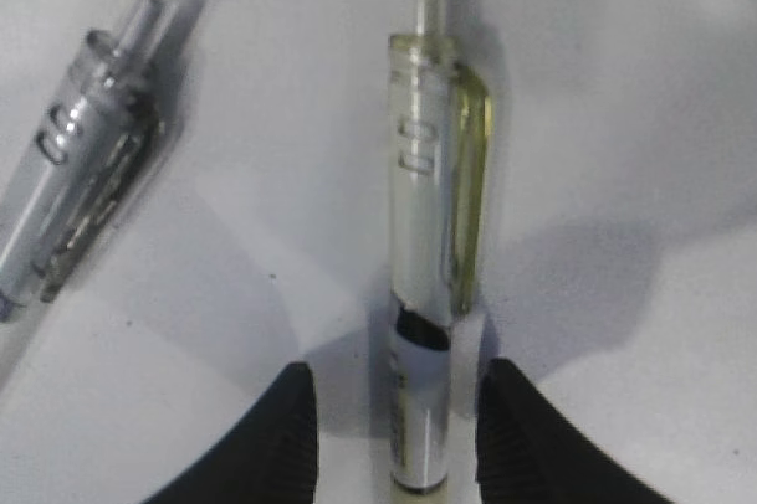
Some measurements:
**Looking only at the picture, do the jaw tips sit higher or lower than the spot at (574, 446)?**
higher

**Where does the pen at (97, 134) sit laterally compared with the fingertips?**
0.045 m to the left

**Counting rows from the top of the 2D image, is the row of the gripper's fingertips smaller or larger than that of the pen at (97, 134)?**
larger

